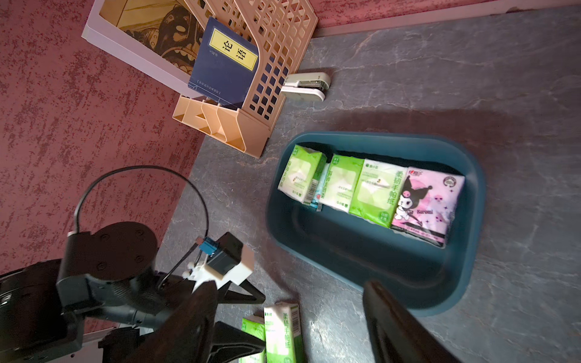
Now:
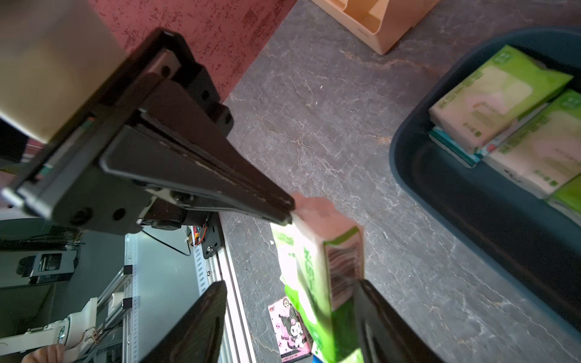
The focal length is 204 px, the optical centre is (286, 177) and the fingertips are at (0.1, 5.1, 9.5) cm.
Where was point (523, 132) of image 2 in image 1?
[326, 182]
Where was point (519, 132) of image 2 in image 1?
[325, 183]
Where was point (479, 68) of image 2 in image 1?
[289, 159]
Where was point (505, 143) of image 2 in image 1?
[322, 191]
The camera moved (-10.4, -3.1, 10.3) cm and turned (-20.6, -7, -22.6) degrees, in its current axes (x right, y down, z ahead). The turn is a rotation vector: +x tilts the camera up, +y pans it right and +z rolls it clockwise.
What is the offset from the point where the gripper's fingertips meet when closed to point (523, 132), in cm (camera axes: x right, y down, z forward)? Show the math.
Same point in image 1: (326, 182)
Lens distortion: small
With the camera's turn undone = (326, 182) rotated by (20.6, 7, 22.6) degrees = (364, 129)
Parallax in x = 364 - 523 = -159 px
Pixels from centre = 364 - 286 = 78 px
Depth = (focal length * move right - pixels from centre * move ahead) / parallax = (204 * (-10.4) - 78 * 10.3) / (-159) = (-2121.6 - 803.4) / (-159) = -2925 / (-159) = 18.4 cm
Right of the camera: about 21.5 cm
Down from the camera: about -3.8 cm
From the fingertips = (right, down, depth) - fingertips = (21.5, -3.8, 18.4) - (0.1, 5.1, 9.5) = (21.4, -8.9, 8.9) cm
Between the fingers? no
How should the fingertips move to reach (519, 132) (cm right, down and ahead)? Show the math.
Same point in image 1: (325, 183)
Lens distortion: small
With the camera's turn undone = (325, 183) rotated by (20.6, 7, 22.6) degrees = (363, 129)
Parallax in x = 363 - 519 = -156 px
Pixels from centre = 363 - 286 = 77 px
Depth = (focal length * move right - pixels from centre * move ahead) / parallax = (204 * (-10.4) - 77 * 10.3) / (-156) = (-2121.6 - 793.1) / (-156) = -2914.7 / (-156) = 18.7 cm
Right of the camera: about 21.4 cm
Down from the camera: about -3.8 cm
From the fingertips = (right, down, depth) - fingertips = (21.4, -3.8, 18.7) - (0.1, 5.1, 9.5) = (21.3, -8.9, 9.2) cm
Between the fingers? no
